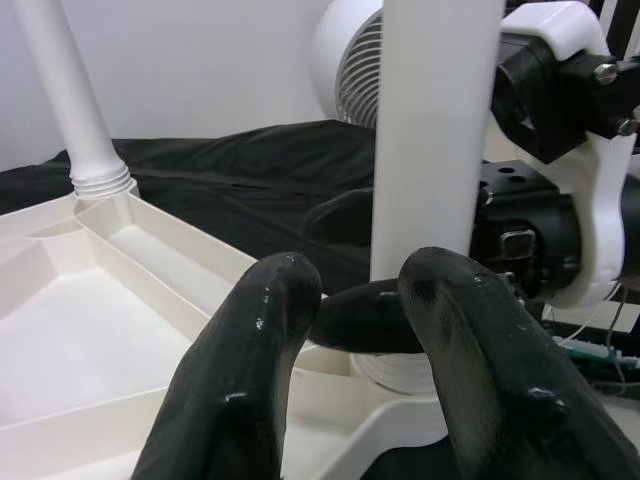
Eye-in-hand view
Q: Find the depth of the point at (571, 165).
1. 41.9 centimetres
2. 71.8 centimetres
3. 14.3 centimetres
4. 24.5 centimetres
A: 3
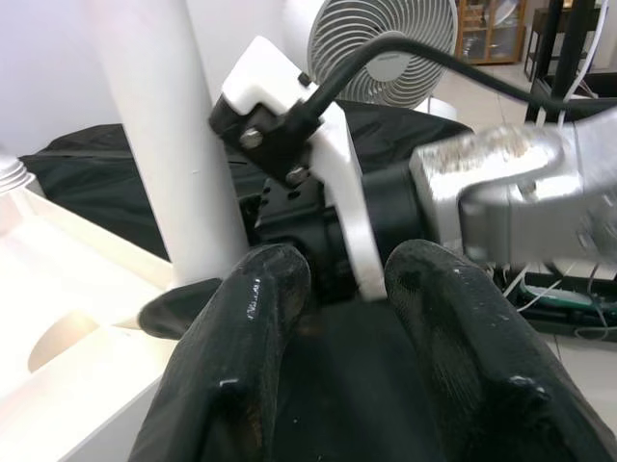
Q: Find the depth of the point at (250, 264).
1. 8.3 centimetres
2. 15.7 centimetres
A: 1
